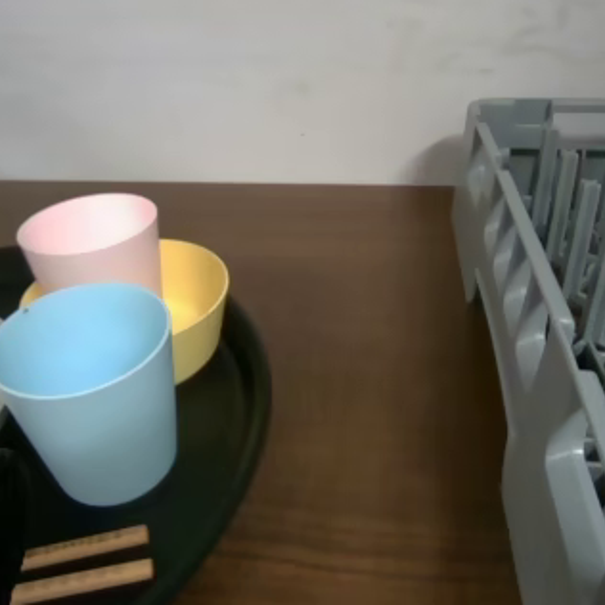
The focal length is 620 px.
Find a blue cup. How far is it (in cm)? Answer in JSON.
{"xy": [81, 347], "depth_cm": 30.3}
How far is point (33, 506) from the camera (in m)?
0.290
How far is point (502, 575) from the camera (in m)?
0.261
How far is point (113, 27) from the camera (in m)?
0.574
